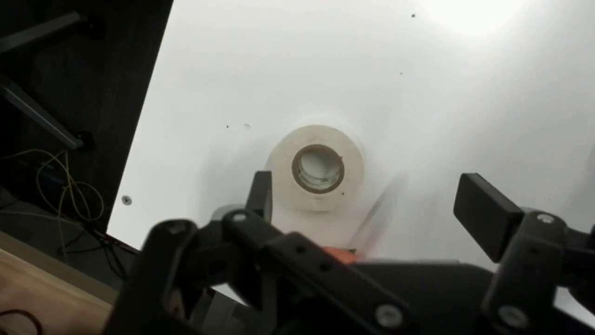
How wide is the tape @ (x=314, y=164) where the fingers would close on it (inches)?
About 2.2in, judging by the image.
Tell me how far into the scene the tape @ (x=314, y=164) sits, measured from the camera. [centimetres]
Roughly 22.1cm.
